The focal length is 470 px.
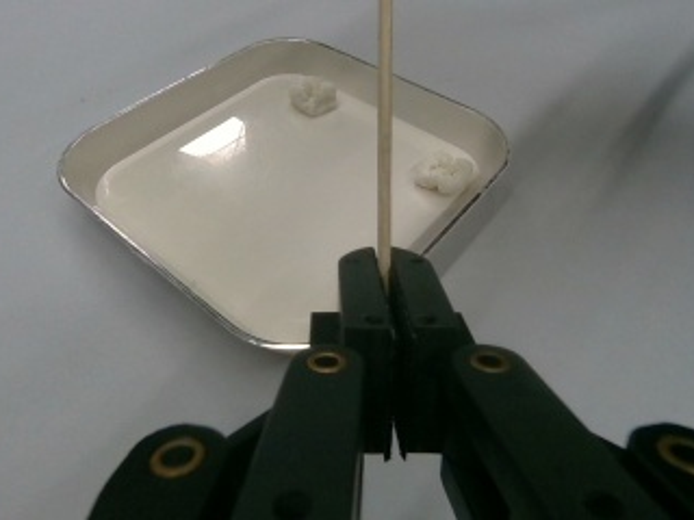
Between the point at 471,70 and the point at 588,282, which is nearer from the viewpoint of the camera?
the point at 588,282

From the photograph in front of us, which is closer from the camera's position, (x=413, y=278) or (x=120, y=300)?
(x=413, y=278)

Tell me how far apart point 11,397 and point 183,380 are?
0.177 feet

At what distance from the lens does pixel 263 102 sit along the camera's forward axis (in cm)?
24.5

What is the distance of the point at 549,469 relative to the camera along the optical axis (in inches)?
1.98

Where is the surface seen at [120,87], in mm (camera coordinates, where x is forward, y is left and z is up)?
(254, 125, 95)

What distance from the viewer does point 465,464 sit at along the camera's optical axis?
6.9 cm

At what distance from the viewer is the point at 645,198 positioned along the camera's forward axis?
0.213 metres

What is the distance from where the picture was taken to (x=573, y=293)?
0.589 feet

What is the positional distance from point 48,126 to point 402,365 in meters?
0.236

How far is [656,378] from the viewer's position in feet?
0.522

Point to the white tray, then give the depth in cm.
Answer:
(142, 120), 21.5 cm

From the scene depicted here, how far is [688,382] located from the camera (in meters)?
0.159

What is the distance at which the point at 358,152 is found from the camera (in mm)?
223

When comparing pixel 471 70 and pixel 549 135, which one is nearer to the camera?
pixel 549 135

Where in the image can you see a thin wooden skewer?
(387, 131)

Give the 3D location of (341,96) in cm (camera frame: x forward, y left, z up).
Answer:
(25.0, 0.3, 8.7)

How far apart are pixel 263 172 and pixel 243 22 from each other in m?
0.150

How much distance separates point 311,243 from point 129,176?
3.59 inches
